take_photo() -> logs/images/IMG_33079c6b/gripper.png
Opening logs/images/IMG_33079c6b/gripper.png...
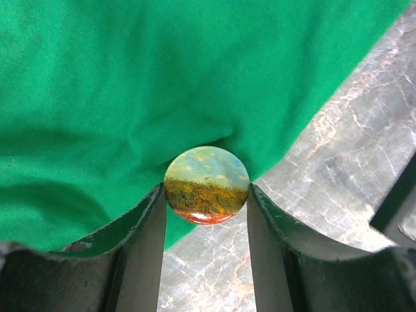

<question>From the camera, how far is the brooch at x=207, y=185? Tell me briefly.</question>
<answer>0.139 meters or so.</answer>
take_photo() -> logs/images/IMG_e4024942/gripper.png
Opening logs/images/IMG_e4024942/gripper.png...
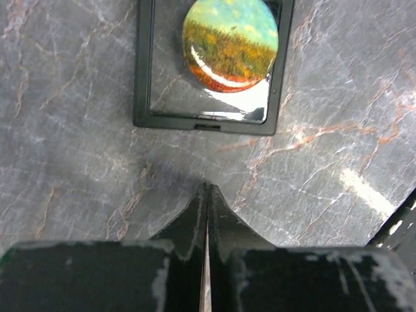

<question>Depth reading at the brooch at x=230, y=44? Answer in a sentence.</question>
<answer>That's 0.121 meters.</answer>
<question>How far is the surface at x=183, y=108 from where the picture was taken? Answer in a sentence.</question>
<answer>It's roughly 0.140 meters from the lens.</answer>
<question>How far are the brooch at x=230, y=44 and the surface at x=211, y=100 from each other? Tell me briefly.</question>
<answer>0.029 meters or so.</answer>
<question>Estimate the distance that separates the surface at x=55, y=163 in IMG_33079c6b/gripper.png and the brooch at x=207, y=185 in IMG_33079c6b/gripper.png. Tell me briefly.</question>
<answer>Around 0.075 meters, point to point.</answer>
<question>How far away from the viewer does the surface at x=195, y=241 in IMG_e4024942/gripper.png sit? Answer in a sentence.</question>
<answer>That's 0.079 meters.</answer>
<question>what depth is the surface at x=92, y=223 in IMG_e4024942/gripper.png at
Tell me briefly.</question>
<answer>0.146 meters.</answer>
